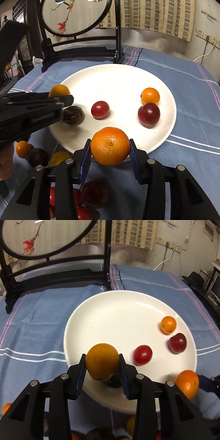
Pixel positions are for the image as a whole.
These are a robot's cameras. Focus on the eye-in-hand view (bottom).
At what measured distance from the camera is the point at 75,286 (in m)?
0.306

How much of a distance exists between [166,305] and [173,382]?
0.214 meters

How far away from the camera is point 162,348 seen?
0.610 ft

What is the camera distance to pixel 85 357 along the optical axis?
11.0 centimetres

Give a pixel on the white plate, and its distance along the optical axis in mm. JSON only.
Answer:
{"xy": [103, 304], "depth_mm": 226}

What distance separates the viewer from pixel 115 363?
0.329 ft

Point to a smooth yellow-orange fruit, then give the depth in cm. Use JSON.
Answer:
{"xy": [102, 362], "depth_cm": 9.3}

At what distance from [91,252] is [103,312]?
834 mm

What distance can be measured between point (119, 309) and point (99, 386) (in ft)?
0.556

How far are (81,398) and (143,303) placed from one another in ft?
0.786

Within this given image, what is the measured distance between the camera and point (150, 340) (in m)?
0.195

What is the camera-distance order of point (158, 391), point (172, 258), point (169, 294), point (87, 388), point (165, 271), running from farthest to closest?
point (172, 258) → point (165, 271) → point (169, 294) → point (87, 388) → point (158, 391)

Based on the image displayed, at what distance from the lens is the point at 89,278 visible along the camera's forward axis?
0.920 feet

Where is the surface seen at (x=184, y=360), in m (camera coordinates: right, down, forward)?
(0.151, 0.059, 0.164)

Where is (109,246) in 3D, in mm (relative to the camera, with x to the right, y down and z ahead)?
(2, -218, 206)

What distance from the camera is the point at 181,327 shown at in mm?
203

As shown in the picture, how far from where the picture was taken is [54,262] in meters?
0.214

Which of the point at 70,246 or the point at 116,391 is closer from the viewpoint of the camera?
the point at 116,391

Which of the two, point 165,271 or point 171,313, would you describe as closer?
point 171,313
